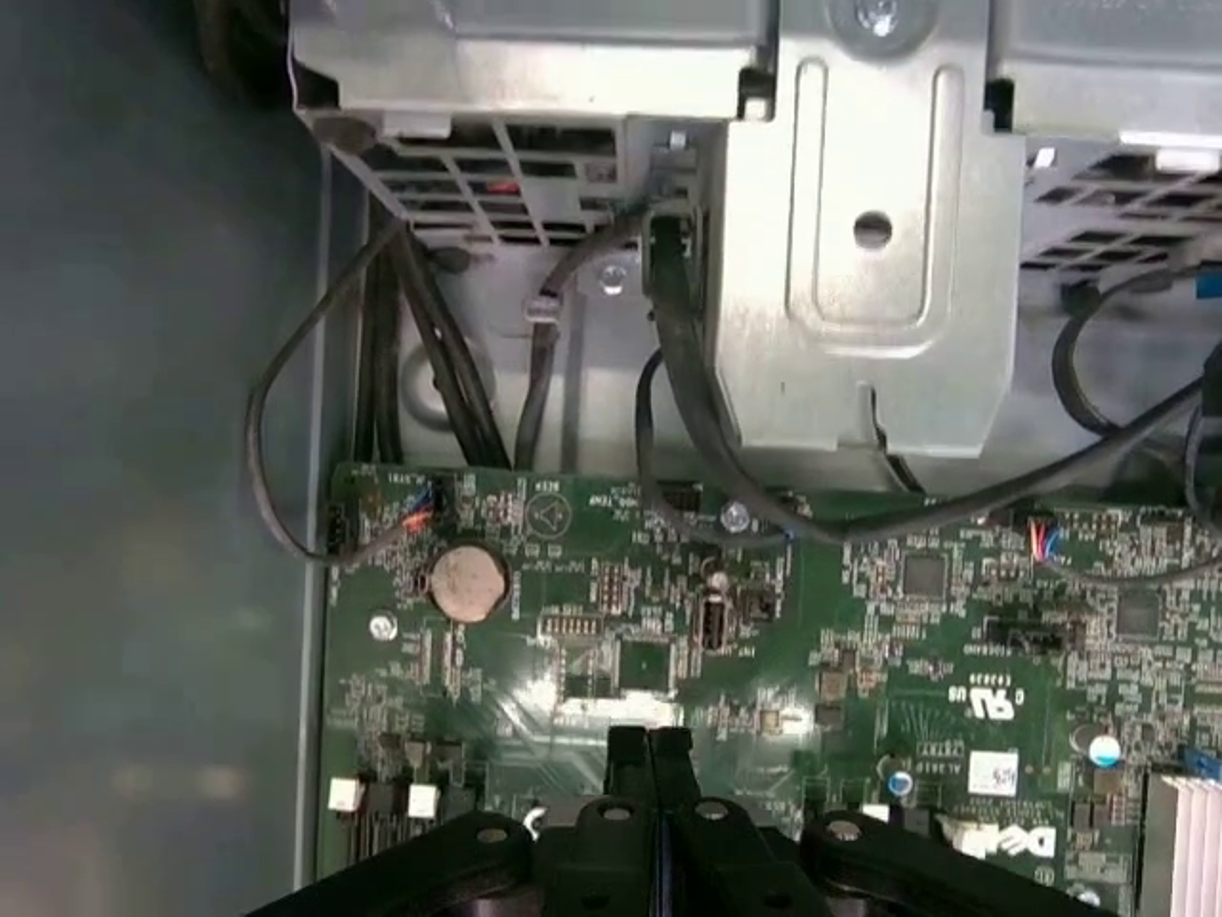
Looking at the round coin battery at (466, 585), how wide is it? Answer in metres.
0.021 meters
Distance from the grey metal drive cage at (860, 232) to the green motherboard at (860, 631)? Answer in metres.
0.119 meters
